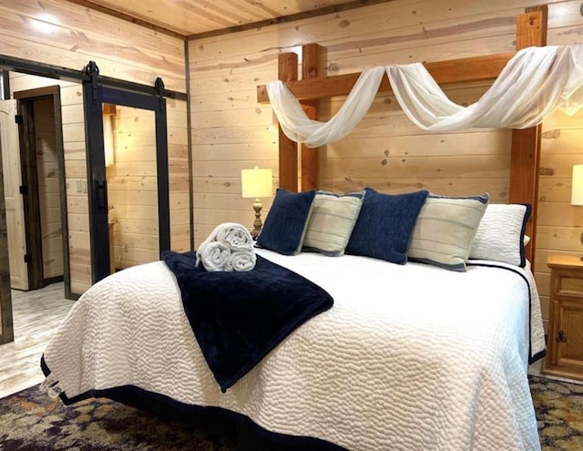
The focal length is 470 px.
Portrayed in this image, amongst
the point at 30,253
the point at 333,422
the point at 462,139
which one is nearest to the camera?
the point at 333,422

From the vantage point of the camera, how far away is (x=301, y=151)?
3.91 metres

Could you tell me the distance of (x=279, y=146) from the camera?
12.9ft

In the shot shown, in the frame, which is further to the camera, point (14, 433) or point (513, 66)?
point (513, 66)

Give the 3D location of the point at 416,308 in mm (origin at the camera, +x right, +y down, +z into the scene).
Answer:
(443, 293, 1657)

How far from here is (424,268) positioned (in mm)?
2432

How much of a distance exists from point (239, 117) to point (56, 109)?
5.29 feet

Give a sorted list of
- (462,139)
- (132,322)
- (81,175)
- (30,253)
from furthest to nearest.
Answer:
(30,253), (81,175), (462,139), (132,322)

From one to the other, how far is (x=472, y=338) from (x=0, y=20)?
11.3 feet

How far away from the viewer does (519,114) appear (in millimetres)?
2727

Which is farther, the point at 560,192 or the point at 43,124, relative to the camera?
the point at 43,124

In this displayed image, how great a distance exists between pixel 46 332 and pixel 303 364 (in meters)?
2.67

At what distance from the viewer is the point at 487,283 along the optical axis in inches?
81.7

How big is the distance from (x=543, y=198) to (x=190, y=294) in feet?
8.01

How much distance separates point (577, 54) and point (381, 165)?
1460mm

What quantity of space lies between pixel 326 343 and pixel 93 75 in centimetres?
313

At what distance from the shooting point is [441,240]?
8.14 feet

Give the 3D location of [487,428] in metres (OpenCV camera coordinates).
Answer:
(0.55, 0.57, 1.32)

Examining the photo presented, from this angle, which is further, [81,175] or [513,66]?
[81,175]

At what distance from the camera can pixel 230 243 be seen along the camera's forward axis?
2.27m

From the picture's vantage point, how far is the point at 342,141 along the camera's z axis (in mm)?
3779

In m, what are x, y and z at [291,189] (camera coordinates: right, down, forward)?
(0.00, -0.30, 3.87)

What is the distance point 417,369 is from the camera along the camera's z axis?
1.44m
